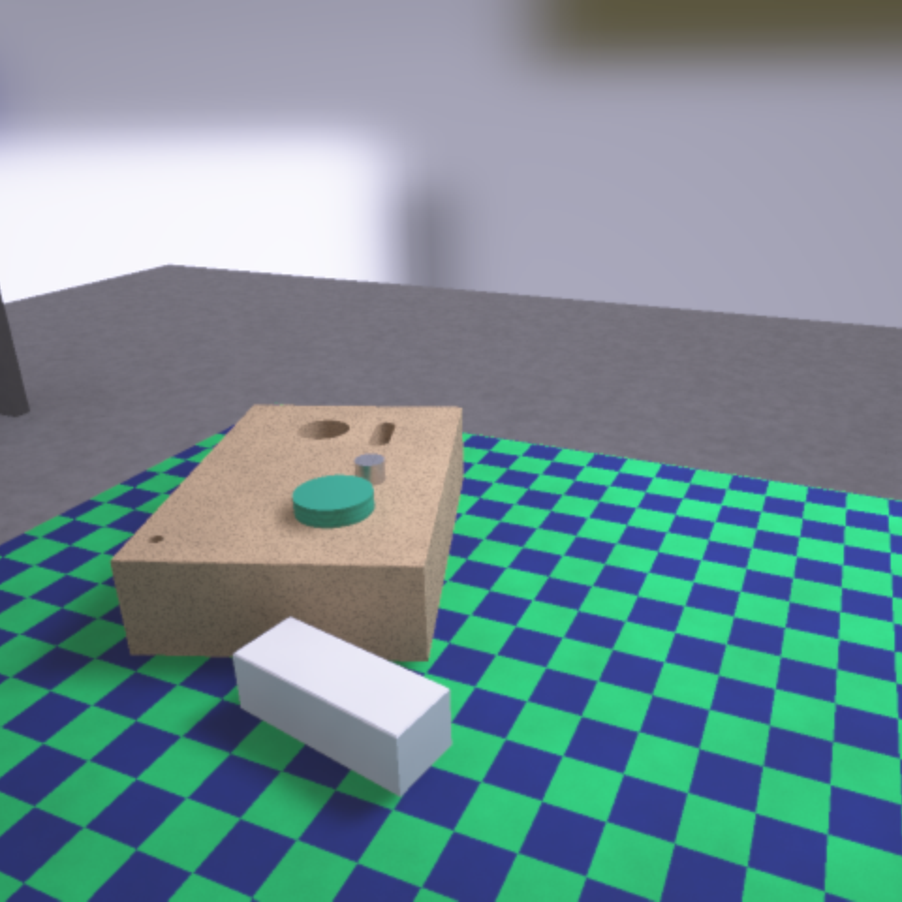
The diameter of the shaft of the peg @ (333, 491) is 4 centimeters.
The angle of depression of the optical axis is 23 deg.
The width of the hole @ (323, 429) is 3 centimeters.
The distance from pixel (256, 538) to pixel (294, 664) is 8 centimeters.
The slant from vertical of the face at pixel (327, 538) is 89 deg.
